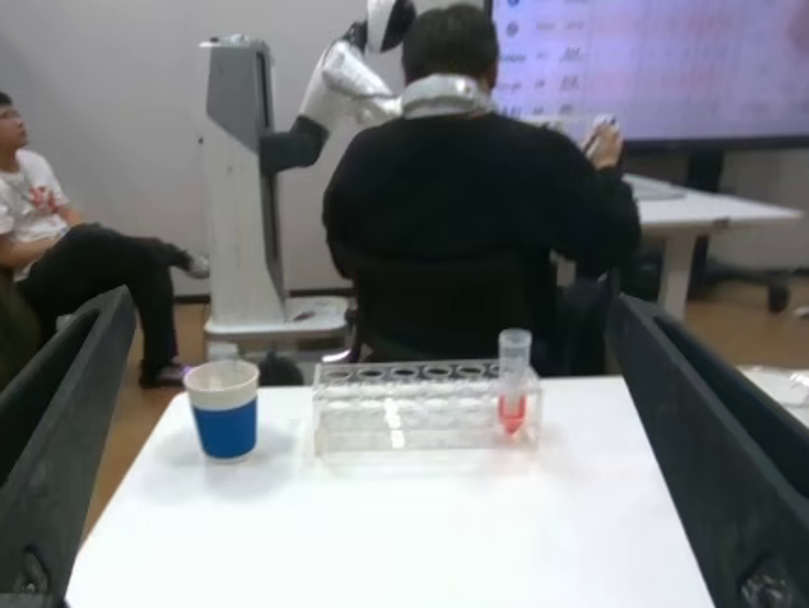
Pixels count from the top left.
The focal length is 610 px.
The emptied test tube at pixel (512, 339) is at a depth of 61.1 centimetres.
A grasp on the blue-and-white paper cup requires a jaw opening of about 6.4 centimetres.
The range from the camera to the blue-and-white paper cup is 65.6 centimetres.
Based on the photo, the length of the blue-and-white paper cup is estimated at 10.6 centimetres.
